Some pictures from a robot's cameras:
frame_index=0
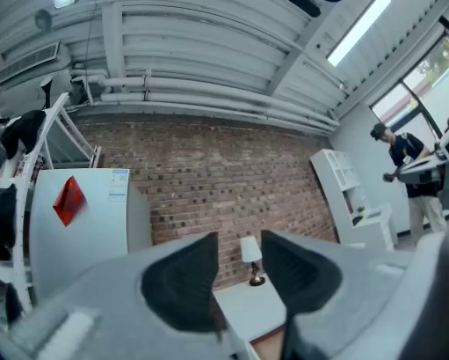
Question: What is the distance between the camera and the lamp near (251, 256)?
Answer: about 92.1 centimeters

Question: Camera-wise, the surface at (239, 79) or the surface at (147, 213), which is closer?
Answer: the surface at (147, 213)

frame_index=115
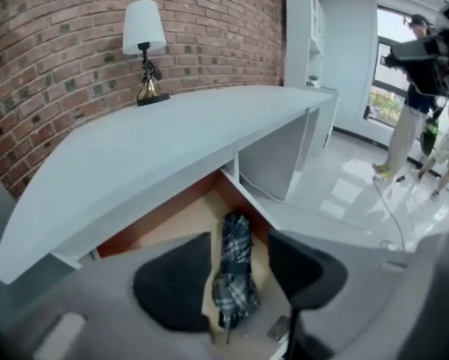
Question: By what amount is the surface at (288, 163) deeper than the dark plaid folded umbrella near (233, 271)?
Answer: about 49.6 centimeters

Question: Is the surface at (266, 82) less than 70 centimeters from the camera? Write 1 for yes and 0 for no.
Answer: 0

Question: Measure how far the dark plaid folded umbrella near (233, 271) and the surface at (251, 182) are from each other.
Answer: about 88.4 centimeters

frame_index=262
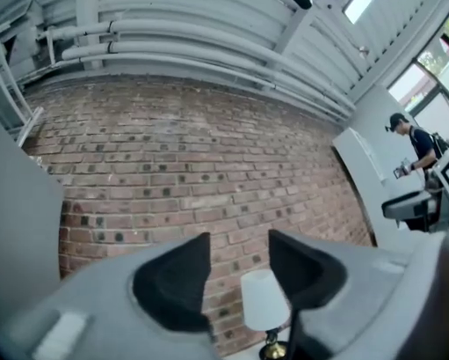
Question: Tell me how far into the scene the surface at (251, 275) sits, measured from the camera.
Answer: about 41.6 centimeters

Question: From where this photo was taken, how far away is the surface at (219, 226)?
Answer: about 57.2 centimeters

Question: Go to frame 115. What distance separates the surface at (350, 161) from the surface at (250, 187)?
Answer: about 144.7 centimeters

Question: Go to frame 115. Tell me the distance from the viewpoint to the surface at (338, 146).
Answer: about 154.9 centimeters

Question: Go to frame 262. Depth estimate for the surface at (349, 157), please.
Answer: about 104.6 centimeters

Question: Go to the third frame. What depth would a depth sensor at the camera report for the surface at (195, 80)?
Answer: about 98.8 centimeters

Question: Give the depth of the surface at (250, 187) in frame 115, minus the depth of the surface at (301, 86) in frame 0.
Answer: -45.3 centimeters

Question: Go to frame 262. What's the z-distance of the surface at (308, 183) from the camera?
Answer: about 86.3 centimeters

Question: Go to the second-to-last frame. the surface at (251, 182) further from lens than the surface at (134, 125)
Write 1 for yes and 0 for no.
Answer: 1

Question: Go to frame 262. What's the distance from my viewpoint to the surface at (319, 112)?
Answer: about 160.0 centimeters

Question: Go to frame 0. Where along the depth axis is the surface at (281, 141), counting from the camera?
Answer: about 179.6 centimeters

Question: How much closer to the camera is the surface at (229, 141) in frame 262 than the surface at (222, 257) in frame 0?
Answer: 23.9 centimeters

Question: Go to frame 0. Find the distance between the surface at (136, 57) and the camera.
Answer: about 93.3 centimeters

